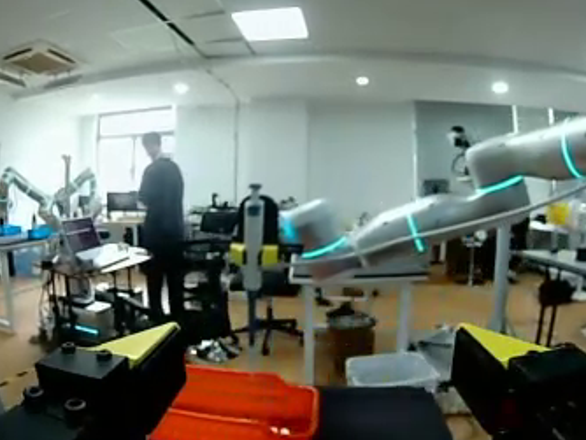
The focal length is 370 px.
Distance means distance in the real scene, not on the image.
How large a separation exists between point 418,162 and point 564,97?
246.3cm

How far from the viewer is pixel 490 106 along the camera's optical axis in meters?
5.038

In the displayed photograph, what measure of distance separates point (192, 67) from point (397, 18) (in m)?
2.236

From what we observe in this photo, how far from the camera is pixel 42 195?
235.0 centimetres

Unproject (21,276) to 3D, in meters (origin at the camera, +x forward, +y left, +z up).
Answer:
(3.943, 3.588, -0.806)

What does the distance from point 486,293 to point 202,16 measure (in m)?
4.032

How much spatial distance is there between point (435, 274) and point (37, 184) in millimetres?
5757

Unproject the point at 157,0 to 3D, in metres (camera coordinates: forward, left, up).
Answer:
(2.388, 1.086, 1.670)

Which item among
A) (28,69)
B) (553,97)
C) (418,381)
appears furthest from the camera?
(553,97)

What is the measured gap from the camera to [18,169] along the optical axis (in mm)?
4183

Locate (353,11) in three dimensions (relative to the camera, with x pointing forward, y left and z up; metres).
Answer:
(2.709, -0.485, 1.723)

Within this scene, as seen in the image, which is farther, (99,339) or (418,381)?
(99,339)

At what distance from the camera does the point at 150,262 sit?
7.772ft

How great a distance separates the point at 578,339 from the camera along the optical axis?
2273mm

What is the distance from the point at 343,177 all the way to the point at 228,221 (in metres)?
2.880

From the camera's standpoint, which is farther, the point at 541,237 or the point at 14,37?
the point at 541,237

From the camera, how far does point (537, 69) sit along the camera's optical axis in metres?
3.353

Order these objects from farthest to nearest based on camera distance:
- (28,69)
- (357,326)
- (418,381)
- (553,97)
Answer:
(553,97) → (28,69) → (357,326) → (418,381)

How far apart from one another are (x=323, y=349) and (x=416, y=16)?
110.11 inches

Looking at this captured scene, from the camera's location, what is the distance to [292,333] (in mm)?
2863

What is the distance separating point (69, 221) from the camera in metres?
2.033

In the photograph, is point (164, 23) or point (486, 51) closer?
point (164, 23)

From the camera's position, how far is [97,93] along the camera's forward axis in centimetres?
439.6
